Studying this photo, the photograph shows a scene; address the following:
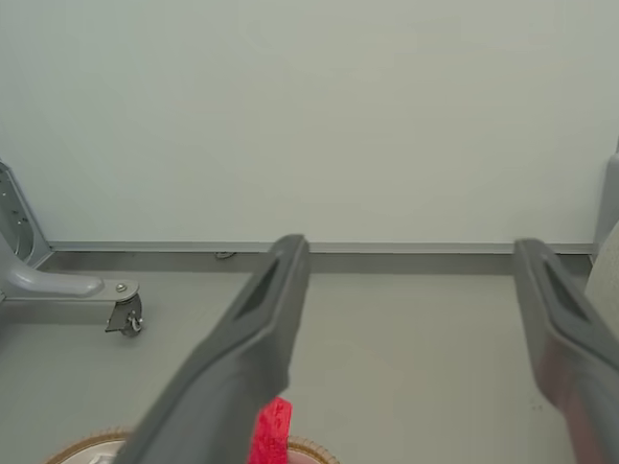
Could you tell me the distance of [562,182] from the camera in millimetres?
706

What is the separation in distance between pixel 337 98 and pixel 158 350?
1.528 feet

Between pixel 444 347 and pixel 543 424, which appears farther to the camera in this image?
pixel 444 347

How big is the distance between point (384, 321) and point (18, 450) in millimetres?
512

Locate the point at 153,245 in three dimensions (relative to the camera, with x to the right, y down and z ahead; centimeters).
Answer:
(-26.5, 2.2, 94.3)

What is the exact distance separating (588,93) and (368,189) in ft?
1.118

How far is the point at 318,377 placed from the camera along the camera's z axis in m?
0.730

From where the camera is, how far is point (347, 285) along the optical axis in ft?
2.882

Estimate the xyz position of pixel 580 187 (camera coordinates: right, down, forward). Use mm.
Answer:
(397, -64, 703)

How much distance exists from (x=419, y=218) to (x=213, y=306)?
369 millimetres

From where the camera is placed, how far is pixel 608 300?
0.425 metres

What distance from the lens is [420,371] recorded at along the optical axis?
0.704 m

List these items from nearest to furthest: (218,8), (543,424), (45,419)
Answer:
(543,424)
(218,8)
(45,419)

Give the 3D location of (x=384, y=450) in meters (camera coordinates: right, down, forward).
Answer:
(0.090, 0.262, 0.619)

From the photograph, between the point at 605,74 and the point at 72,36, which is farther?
the point at 72,36

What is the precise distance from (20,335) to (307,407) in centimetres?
52.1

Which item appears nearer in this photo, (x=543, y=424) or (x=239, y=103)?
(x=543, y=424)

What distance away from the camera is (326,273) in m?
0.915

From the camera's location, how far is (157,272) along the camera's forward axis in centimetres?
100.2

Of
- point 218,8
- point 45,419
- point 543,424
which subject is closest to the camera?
point 543,424

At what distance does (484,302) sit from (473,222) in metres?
0.129

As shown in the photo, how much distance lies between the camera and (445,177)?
2.440 ft

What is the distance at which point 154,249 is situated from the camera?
94.7 centimetres
